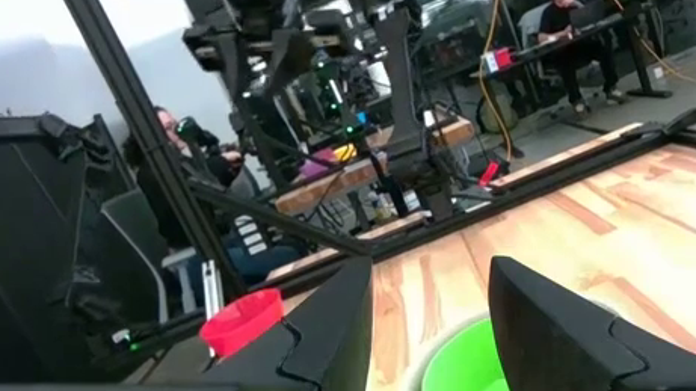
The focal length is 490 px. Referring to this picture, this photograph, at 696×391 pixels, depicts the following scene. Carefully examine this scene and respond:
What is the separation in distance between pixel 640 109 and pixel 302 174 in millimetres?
3057

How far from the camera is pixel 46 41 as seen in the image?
3497 millimetres

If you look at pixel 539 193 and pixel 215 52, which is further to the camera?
pixel 539 193

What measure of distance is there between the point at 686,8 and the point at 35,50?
16.067 ft

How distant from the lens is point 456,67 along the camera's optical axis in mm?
3915

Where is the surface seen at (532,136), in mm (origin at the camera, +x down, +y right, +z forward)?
(-489, 1527, 3969)

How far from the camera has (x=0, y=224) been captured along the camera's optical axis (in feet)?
6.98

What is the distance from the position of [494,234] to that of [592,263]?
196mm

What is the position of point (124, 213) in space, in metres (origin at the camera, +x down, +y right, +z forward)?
(0.086, -1.042, 2.415)

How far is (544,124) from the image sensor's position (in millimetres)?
4161

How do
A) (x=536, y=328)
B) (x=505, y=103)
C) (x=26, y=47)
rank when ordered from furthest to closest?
(x=505, y=103)
(x=26, y=47)
(x=536, y=328)

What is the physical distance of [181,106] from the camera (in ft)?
12.30

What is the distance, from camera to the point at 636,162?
69.1cm

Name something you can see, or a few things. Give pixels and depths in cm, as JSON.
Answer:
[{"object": "green bowl", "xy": [471, 376], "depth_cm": 33.6}]

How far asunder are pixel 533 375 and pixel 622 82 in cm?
467.3

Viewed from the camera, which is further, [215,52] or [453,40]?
[453,40]

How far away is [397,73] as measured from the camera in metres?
0.78

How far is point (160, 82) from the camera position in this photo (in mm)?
3722
